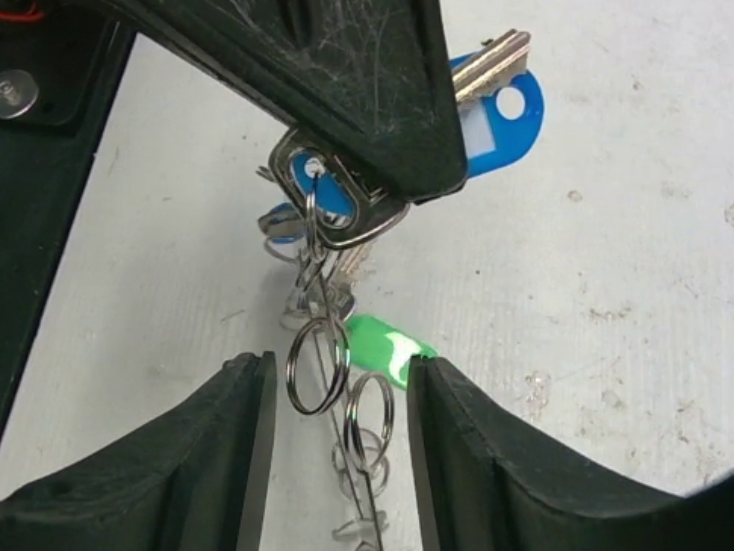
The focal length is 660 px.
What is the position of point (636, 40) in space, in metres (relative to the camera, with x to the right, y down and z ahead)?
(0.146, -0.128, 0.361)

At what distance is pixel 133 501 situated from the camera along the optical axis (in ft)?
0.216

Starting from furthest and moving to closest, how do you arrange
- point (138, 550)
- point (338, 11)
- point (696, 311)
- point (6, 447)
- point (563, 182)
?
point (563, 182) > point (696, 311) > point (6, 447) > point (338, 11) > point (138, 550)

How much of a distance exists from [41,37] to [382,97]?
31.2cm

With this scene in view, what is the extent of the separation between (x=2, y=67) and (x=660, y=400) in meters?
0.363

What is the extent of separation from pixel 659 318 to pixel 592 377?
44mm

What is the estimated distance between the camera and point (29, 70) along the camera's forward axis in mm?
341

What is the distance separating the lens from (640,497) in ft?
0.240

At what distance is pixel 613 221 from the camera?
1.044 ft

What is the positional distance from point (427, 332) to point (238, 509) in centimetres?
19.0

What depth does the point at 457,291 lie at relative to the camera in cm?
30.4

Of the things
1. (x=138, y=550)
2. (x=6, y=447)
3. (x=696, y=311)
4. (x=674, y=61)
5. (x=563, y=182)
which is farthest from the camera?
(x=674, y=61)

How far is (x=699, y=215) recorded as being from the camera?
1.051 feet

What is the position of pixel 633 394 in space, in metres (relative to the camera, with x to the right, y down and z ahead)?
(0.116, 0.052, 0.287)

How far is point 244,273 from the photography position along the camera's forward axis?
0.306 m

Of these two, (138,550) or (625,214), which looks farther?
(625,214)

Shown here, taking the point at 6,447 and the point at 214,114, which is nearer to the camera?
the point at 6,447

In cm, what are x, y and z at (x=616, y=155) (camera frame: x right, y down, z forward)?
(12.5, -6.0, 33.3)

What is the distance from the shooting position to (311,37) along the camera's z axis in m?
0.107

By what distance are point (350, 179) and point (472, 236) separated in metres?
0.203

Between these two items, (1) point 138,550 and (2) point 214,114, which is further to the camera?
(2) point 214,114

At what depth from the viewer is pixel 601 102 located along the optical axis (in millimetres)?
345

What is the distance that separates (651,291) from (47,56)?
327 millimetres
